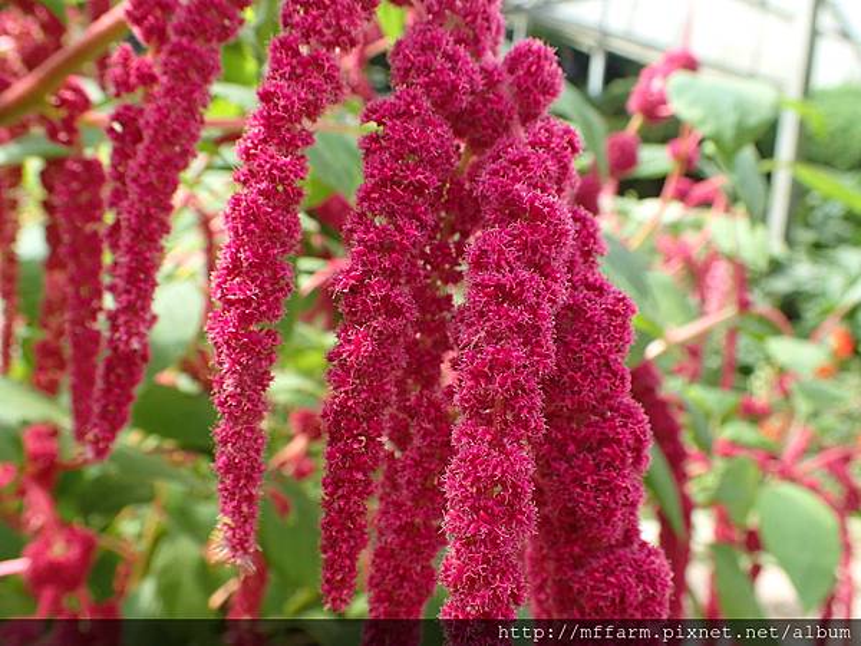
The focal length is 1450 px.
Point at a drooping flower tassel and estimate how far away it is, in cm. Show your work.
Pixel: (378, 315)
Edges: (330, 603), (412, 91)
Apparent size = √((412 - 330)² + (603 - 91)²) = 519 px
True size ≈ 14.7 cm
Depth = focal length × true size / apparent size = 1450 × 14.7 / 519 = 41.1 cm
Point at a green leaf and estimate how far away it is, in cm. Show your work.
Pixel: (801, 539)
Edges: (778, 483), (824, 599)
Apparent size = √((824 - 778)² + (599 - 483)²) = 125 px
True size ≈ 7.1 cm
Depth = focal length × true size / apparent size = 1450 × 7.1 / 125 = 82.4 cm
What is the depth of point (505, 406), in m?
0.40
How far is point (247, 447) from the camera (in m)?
0.41
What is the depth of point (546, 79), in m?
0.44
